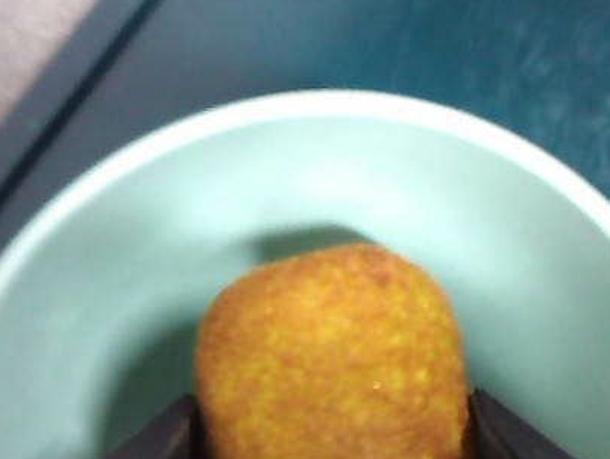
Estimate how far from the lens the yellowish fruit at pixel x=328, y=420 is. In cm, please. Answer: 11.0 cm
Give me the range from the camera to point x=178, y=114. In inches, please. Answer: 6.9 in
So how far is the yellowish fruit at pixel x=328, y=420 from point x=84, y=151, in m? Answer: 0.100 m
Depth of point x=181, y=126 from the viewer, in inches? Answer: 4.4 in
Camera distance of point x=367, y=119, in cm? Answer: 11.4 cm
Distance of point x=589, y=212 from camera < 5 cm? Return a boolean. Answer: False
